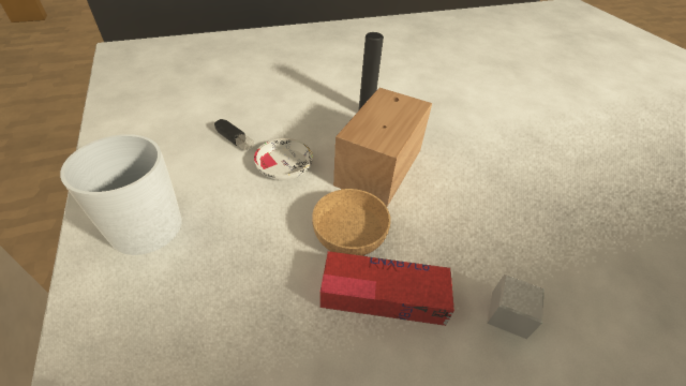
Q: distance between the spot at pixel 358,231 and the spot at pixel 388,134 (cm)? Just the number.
8
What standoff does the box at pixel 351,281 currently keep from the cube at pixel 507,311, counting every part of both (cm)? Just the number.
3
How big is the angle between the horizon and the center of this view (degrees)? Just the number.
46
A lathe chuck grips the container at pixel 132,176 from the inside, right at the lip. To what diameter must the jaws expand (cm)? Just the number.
6
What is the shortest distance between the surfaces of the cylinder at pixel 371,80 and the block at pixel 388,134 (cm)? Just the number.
3
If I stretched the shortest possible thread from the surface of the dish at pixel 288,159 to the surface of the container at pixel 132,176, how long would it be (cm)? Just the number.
7
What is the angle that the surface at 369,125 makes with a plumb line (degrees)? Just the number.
90
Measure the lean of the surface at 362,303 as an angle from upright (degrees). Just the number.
0
